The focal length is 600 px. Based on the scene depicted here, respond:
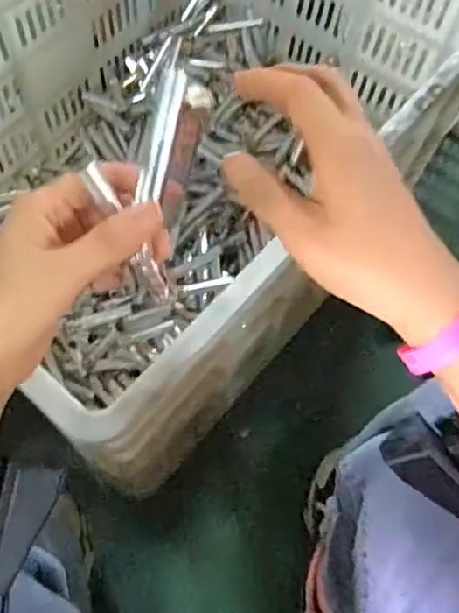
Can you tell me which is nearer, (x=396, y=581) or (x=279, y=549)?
(x=396, y=581)

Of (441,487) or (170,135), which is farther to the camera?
(441,487)

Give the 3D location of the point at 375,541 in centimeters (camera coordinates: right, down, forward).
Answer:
(9.3, 15.3, 41.8)

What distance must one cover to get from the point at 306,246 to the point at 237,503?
59.7 cm

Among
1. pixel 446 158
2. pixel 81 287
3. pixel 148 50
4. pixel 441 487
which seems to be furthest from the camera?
pixel 446 158

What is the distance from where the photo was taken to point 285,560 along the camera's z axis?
784mm

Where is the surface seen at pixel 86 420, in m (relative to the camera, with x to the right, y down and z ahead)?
(-0.107, 0.083, 0.438)

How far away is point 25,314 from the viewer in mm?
267

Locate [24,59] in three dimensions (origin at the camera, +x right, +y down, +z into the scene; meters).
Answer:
(-0.261, -0.314, 0.725)

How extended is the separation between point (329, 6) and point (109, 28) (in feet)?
1.004

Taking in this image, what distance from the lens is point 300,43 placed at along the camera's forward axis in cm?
90.5

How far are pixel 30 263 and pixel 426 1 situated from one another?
0.674 m

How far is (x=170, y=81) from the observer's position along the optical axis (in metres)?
0.276

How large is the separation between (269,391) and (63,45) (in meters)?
0.534

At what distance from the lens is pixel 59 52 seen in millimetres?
766

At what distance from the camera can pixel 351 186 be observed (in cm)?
26.7

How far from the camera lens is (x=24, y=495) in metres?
0.300

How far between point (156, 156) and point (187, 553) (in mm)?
633

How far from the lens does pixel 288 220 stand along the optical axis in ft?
0.902

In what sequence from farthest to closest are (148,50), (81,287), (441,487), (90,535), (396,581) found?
(148,50) > (90,535) > (396,581) > (441,487) > (81,287)

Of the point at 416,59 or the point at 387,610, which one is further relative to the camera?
the point at 416,59

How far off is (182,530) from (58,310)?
23.21 inches

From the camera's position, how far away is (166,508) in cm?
79.2
